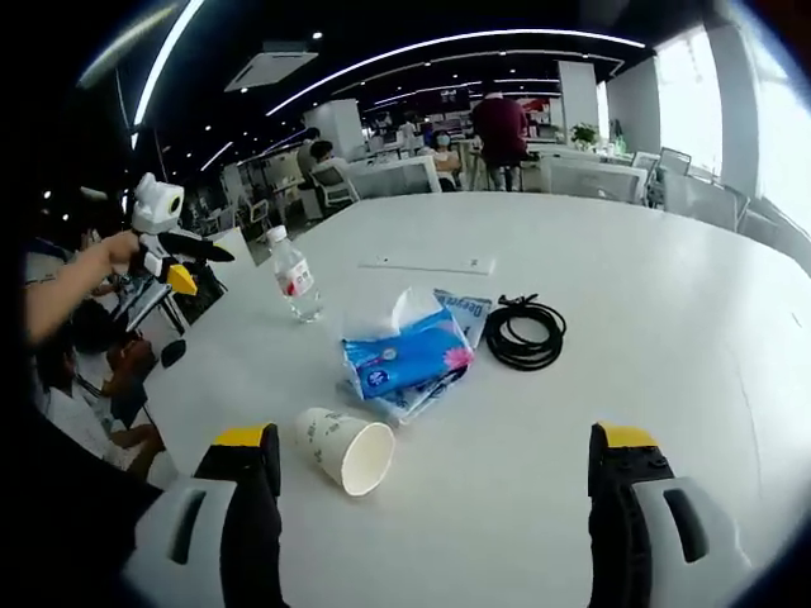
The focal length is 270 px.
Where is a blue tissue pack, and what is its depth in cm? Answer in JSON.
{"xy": [428, 348], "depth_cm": 30.5}
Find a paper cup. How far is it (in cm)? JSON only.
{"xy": [345, 456], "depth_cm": 19.5}
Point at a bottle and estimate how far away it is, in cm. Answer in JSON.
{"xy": [292, 269], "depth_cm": 40.2}
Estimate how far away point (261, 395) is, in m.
0.34
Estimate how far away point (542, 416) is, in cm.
26.0
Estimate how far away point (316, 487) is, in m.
0.23
